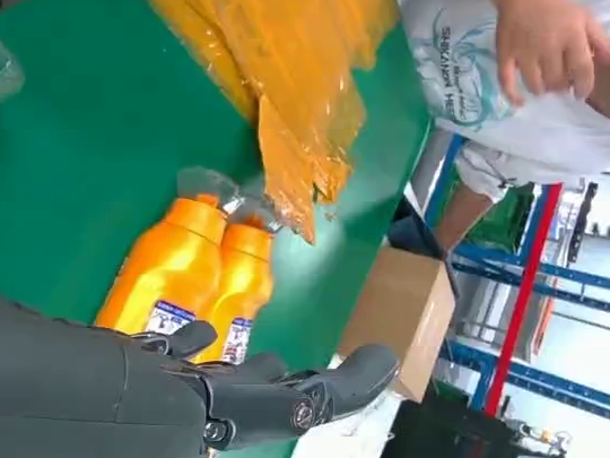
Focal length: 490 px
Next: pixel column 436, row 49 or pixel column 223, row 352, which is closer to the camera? pixel column 223, row 352
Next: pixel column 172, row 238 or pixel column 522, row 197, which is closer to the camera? pixel column 172, row 238
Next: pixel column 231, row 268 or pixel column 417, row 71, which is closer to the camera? pixel column 231, row 268
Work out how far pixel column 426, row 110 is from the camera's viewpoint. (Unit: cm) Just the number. 93.5
